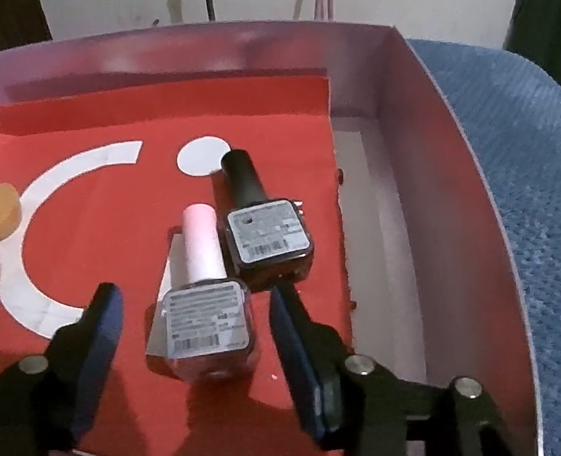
pixel (102, 162) range from camera (cm): 21.9
pixel (178, 400) depth (cm): 13.5
range pixel (75, 398) to pixel (94, 359) (cm): 1.5
closer: pixel (94, 359) or pixel (338, 222): pixel (94, 359)
pixel (262, 246) vs pixel (237, 184) nearer: pixel (262, 246)
3D distance between pixel (237, 184) and pixel (178, 400) (cm): 10.3
true distance pixel (102, 162) to pixel (338, 222) (cm): 14.7
distance from camera to pixel (75, 398) (cm): 6.4
